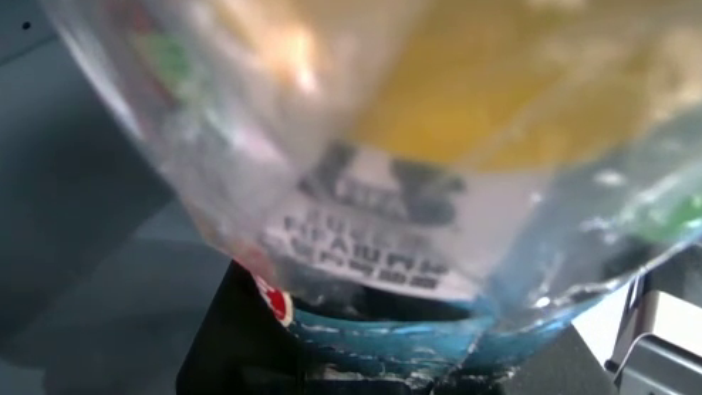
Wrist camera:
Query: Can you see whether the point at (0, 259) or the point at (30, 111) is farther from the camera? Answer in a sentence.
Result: Of the point at (0, 259) and the point at (30, 111), the more distant from the viewpoint is the point at (30, 111).
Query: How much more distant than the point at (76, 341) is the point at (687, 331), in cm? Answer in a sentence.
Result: Taking the point at (76, 341) as the reference, the point at (687, 331) is farther away by 19.4 cm.
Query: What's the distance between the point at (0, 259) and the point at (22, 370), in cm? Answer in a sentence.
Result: The point at (0, 259) and the point at (22, 370) are 5.5 cm apart.
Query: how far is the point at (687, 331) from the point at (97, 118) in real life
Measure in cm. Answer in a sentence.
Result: The real-world distance between the point at (97, 118) and the point at (687, 331) is approximately 47.2 cm.
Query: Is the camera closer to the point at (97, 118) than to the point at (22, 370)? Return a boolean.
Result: False
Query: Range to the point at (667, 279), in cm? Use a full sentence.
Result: The camera's distance to the point at (667, 279) comes out to 43.5 cm.
